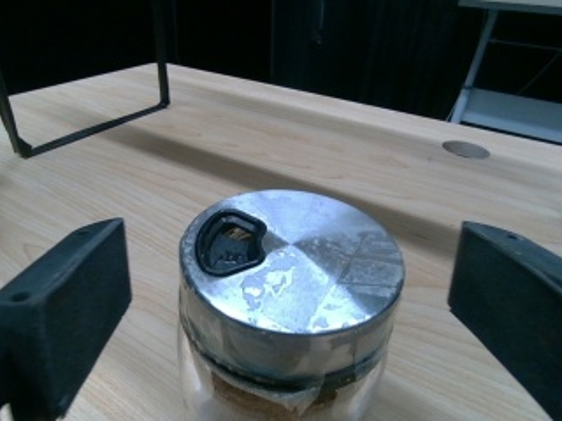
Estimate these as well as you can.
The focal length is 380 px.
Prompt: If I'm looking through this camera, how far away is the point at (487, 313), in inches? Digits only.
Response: 3.5

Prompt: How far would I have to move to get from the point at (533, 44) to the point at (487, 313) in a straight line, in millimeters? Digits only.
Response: 1866

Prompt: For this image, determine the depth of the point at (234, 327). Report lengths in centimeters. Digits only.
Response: 7.6

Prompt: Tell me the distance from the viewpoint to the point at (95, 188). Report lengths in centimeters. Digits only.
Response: 31.1

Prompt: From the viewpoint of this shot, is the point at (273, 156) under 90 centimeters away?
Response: Yep

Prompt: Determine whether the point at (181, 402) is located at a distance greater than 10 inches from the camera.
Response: Nope

